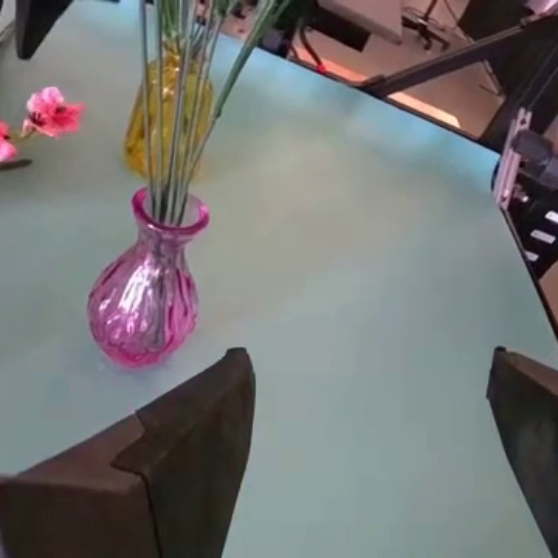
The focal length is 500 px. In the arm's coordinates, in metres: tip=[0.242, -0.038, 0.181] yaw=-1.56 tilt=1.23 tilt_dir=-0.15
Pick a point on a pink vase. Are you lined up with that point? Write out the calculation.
Pink vase: pixel (146, 292)
Going straight down, the gripper lands: below the picture
Gap right in the picture ≈ -0.062 m
Gap up in the picture ≈ 0.127 m
Picture right, in the arm's axes = (cos(yaw), sin(yaw)) = (cos(-1.56), sin(-1.56)) = (0.011, -1.000)
Picture up, in the arm's axes = (-sin(yaw), cos(yaw)) = (1.000, 0.011)
Move = gap right × picture right + gap up × picture up = -0.062 × (0.011, -1.000) + 0.127 × (1.000, 0.011) = (0.126, 0.063) m
Goal = tip + move = (0.242, -0.038) + (0.126, 0.063) = (0.368, 0.025) m
Length of the move = √(0.126² + 0.063²) = 0.141 m
Lined up (within 0.02 m)? 0.141 ≥ 0.02, so no
